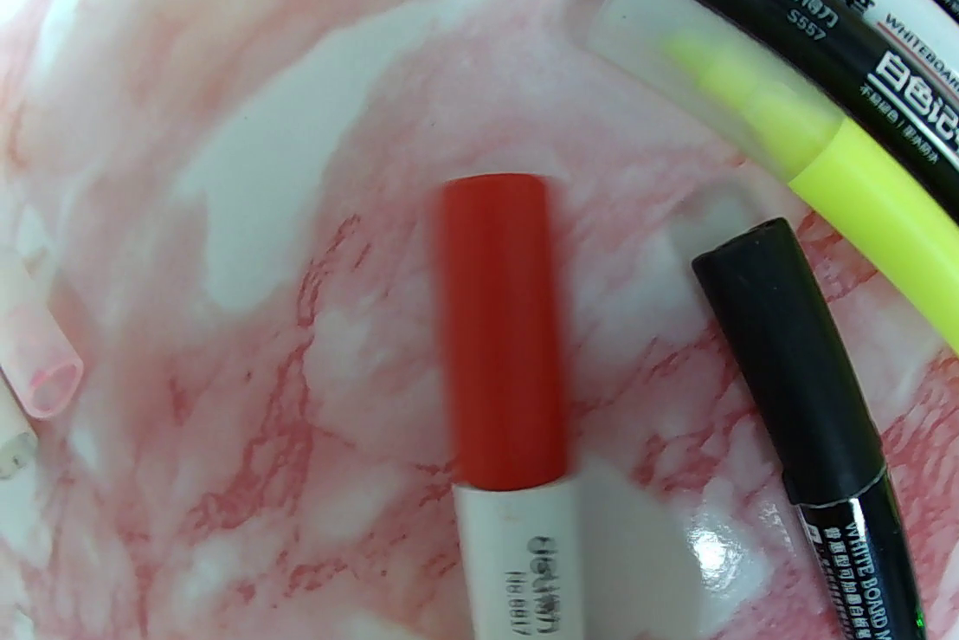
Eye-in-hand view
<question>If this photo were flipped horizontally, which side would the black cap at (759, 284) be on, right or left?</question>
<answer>left</answer>
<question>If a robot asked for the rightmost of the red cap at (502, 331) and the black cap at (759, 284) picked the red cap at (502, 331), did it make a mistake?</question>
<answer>yes</answer>
